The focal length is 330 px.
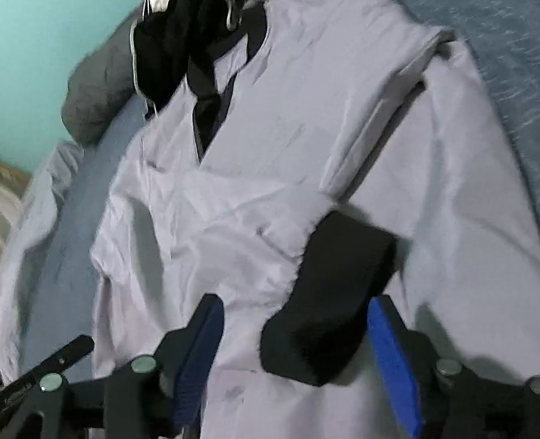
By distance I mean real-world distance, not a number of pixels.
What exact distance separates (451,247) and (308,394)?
0.300ft

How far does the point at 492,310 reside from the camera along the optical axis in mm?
90

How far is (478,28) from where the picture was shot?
17.5 centimetres

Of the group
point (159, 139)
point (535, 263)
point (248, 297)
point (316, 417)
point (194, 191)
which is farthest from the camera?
point (159, 139)

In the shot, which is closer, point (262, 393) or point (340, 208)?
point (262, 393)

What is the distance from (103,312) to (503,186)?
1.444ft

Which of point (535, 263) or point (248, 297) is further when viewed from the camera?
point (248, 297)

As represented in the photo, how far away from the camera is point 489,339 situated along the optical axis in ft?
0.280

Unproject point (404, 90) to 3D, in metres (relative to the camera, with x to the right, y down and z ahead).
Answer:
(0.086, -0.084, 0.188)

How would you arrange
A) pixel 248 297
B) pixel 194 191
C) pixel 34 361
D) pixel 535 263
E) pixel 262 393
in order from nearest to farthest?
1. pixel 535 263
2. pixel 262 393
3. pixel 248 297
4. pixel 194 191
5. pixel 34 361

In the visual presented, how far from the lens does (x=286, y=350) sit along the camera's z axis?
0.449 ft

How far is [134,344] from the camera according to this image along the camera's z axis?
0.975 feet

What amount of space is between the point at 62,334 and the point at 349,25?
0.713 metres

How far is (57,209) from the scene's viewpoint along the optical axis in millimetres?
1091

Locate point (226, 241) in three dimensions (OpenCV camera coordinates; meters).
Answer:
(-0.029, 0.015, 0.217)

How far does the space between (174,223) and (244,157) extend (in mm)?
93

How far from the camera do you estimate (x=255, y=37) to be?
0.406m

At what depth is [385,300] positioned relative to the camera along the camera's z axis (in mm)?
107

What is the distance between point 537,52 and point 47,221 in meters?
1.400

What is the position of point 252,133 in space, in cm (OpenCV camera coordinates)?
(-1.6, -7.5, 28.3)

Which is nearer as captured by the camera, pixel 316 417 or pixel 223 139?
pixel 316 417

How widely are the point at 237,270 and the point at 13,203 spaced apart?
1.971 metres

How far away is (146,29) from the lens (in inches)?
20.65
